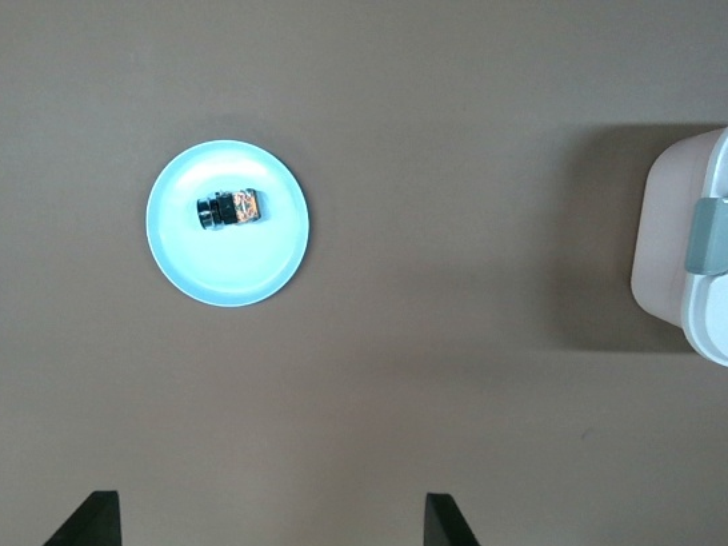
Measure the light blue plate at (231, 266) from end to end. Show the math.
True size ≈ 18.6 cm
Edge pixels: (228, 140), (228, 306)
Size in pixels = 306 − 140 = 166 px
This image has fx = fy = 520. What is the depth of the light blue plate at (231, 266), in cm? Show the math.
Distance from the camera = focal length × true size ÷ size in pixels = 520 × 18.6 ÷ 166 = 58.3 cm
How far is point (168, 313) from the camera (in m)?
0.632
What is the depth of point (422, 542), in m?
0.693
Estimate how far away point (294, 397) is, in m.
0.651
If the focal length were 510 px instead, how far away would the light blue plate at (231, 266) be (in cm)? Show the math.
Distance from the camera = focal length × true size ÷ size in pixels = 510 × 18.6 ÷ 166 = 57.1 cm
